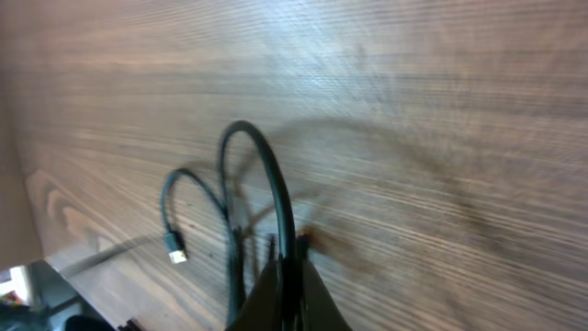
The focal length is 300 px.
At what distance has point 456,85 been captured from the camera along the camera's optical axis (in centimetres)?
13.2

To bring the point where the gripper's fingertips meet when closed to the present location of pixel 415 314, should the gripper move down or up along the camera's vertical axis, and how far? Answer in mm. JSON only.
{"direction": "down", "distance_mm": 51}

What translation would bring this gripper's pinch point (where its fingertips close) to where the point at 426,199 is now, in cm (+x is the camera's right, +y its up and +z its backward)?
(6.9, 1.7, -5.6)

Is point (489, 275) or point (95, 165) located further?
point (95, 165)

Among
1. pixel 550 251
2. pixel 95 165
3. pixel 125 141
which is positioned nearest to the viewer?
pixel 550 251

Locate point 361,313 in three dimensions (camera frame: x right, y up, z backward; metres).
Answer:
(0.045, -0.095, -0.190)

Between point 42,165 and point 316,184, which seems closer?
point 316,184

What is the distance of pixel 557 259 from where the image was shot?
125 millimetres

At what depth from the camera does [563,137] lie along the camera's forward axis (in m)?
0.12

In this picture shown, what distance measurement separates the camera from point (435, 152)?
0.471 feet

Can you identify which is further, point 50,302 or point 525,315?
point 50,302

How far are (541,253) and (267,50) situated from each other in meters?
0.17

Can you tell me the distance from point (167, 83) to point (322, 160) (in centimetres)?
15.9

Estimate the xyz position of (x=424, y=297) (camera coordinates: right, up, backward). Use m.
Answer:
(0.073, -0.073, -0.163)

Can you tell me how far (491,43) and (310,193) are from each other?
0.12 metres

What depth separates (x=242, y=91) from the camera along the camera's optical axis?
0.677 ft

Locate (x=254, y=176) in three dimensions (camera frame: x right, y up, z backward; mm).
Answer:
(-27, -8, -218)

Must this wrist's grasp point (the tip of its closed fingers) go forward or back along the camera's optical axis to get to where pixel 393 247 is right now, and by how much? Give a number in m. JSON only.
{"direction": "forward", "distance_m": 0.072}

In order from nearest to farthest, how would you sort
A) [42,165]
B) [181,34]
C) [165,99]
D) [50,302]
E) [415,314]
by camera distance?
[415,314] → [181,34] → [165,99] → [42,165] → [50,302]

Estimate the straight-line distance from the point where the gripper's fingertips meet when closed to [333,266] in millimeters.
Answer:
108

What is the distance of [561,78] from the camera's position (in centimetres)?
11.2

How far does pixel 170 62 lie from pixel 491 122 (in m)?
0.23

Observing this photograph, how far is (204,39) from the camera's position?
0.711ft

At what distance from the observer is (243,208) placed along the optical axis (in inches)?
9.16

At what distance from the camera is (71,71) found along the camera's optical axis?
0.36m

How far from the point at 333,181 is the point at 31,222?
747 mm

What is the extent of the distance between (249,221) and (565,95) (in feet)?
0.64
